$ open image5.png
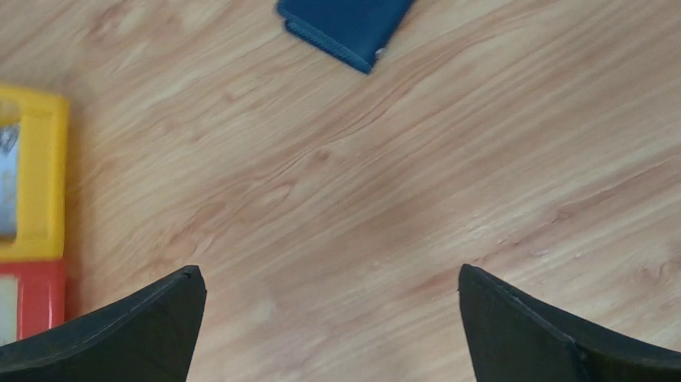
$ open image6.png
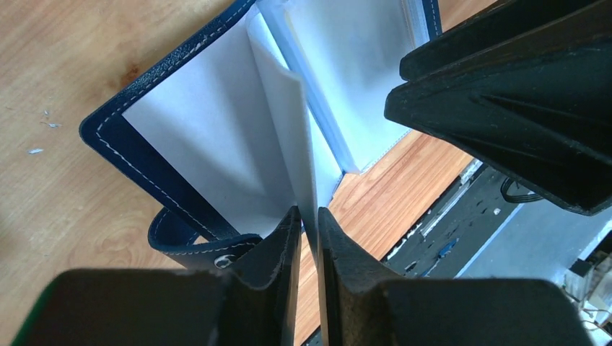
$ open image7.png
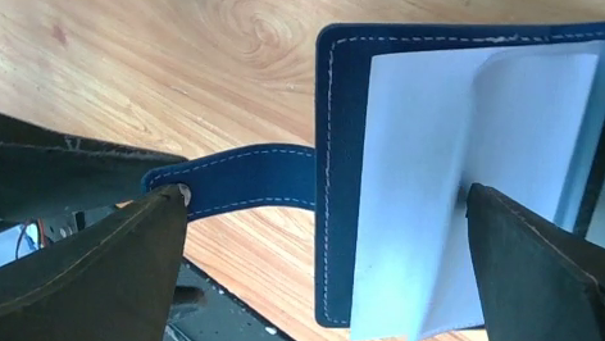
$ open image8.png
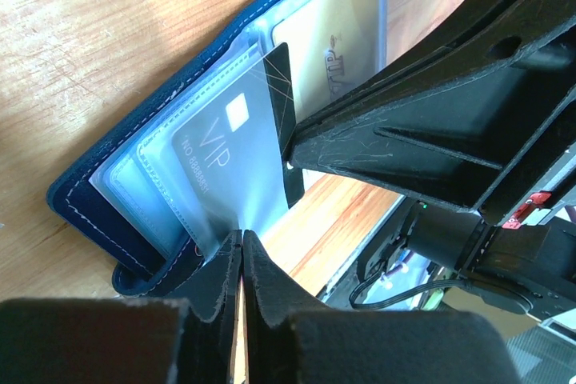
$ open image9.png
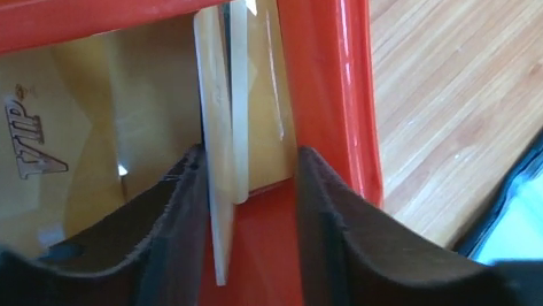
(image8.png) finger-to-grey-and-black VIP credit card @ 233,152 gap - 4 cm
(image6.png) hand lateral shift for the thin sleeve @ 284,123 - Left by 1 cm
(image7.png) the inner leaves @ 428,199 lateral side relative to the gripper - Right
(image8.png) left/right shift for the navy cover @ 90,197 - Left by 4 cm
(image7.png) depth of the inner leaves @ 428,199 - 14 cm
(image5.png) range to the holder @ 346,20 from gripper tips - 20 cm
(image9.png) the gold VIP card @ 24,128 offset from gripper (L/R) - Left by 7 cm
